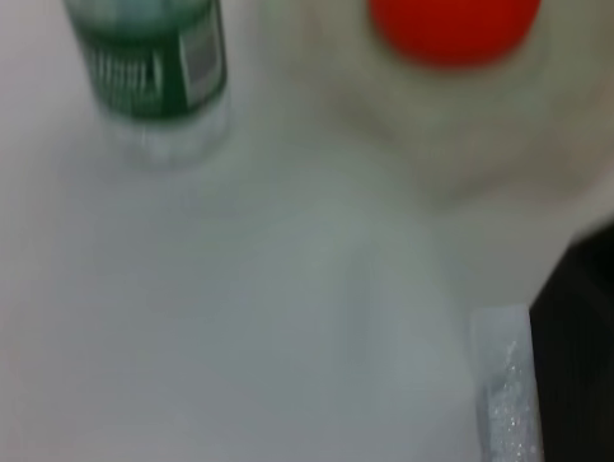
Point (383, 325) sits 32 centimetres from the camera.
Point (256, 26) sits 40 centimetres from the camera.
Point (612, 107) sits 38 centimetres from the camera.
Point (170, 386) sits 30 centimetres from the camera.
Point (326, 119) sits 37 centimetres from the camera.
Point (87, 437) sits 29 centimetres from the camera.
